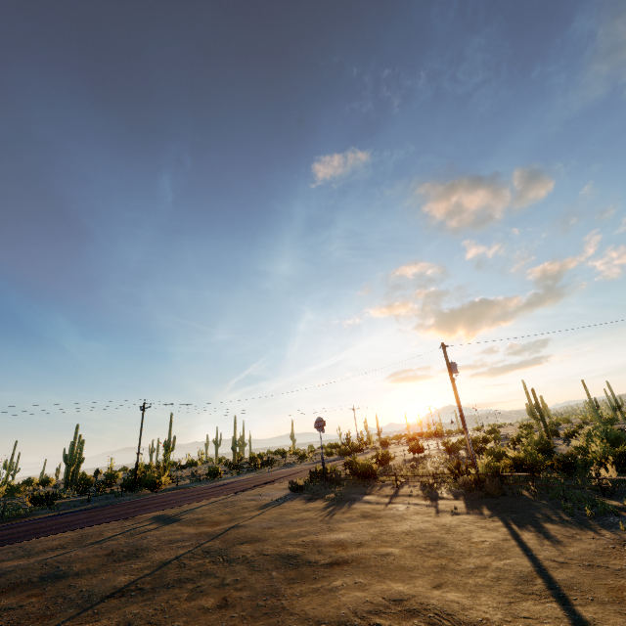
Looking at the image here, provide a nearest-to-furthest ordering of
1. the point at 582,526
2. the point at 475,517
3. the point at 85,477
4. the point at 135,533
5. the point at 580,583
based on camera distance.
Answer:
the point at 580,583 < the point at 582,526 < the point at 475,517 < the point at 135,533 < the point at 85,477

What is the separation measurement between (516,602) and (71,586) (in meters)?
11.8

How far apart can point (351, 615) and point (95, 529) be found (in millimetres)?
15420

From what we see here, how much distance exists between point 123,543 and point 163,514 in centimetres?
576

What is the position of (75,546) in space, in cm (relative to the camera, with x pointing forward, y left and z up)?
(1290, 977, -961)

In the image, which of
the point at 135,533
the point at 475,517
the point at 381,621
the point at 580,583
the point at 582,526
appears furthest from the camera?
the point at 135,533

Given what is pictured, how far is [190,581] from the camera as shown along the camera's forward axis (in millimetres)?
8758

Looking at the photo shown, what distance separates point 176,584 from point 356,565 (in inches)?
197

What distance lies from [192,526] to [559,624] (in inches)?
553

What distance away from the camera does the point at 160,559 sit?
1051 centimetres

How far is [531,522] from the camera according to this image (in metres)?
10.9

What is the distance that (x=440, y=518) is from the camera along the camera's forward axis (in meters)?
12.3

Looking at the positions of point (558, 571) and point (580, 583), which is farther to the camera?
point (558, 571)

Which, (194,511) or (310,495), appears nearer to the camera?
(194,511)

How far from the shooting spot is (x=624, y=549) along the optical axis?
8195 mm

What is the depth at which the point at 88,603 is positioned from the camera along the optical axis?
8.05m

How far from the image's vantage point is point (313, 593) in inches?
293

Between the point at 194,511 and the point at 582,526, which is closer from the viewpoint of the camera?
the point at 582,526

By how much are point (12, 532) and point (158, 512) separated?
6947mm

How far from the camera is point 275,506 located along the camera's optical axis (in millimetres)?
17109

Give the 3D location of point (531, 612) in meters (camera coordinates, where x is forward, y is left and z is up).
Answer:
(5.89, -4.11, -5.64)

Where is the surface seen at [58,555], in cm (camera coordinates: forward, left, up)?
(1186, 965, -917)

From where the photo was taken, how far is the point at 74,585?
926 centimetres
